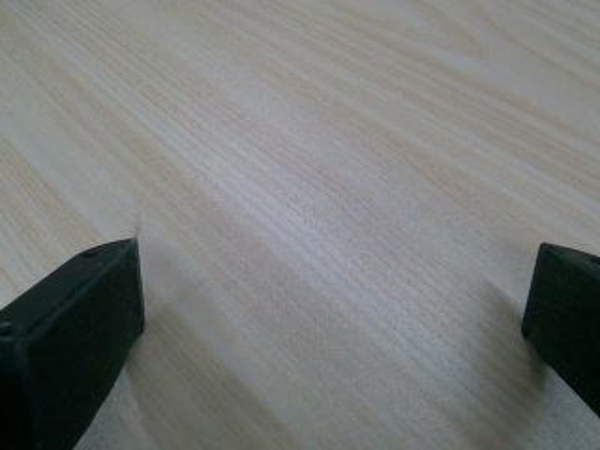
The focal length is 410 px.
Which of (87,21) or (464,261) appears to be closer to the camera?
(464,261)

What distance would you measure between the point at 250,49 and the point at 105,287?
0.347ft

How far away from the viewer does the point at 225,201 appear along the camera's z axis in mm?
114

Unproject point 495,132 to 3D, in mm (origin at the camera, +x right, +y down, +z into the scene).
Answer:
(61, -29, 127)

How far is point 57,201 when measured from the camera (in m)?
0.114

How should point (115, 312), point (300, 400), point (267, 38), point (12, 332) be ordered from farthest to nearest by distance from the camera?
1. point (267, 38)
2. point (300, 400)
3. point (115, 312)
4. point (12, 332)

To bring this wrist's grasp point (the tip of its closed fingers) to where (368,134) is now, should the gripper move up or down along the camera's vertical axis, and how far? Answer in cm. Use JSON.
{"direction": "up", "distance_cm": 3.4}

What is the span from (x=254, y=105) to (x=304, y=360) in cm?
8.0

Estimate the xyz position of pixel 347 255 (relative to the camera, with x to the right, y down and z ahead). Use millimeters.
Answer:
(12, 8, 107)

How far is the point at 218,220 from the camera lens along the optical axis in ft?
0.366

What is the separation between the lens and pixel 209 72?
0.137m

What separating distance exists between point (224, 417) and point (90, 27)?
5.62 inches

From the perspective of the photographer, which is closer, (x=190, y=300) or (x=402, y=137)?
(x=190, y=300)

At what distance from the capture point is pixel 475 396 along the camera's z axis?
0.301 ft

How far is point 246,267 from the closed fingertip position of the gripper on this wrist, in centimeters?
2.2

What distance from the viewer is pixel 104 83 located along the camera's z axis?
135 mm

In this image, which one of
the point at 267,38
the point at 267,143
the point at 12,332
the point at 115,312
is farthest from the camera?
the point at 267,38

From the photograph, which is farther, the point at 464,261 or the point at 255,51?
the point at 255,51

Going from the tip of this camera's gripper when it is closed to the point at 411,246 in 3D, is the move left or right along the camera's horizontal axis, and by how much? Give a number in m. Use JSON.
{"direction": "right", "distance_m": 0.023}

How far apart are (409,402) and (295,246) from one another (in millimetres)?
46

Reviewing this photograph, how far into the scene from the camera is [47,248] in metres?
0.107

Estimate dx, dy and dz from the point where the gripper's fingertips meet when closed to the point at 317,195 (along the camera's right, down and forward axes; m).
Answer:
(-0.002, -0.015, 0.003)

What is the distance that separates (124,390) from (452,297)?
8.1cm

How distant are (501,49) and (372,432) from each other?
0.433 ft

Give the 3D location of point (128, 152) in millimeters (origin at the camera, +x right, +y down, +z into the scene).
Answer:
(-52, -22, 122)

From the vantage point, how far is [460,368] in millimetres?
94

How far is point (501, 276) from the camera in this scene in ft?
0.344
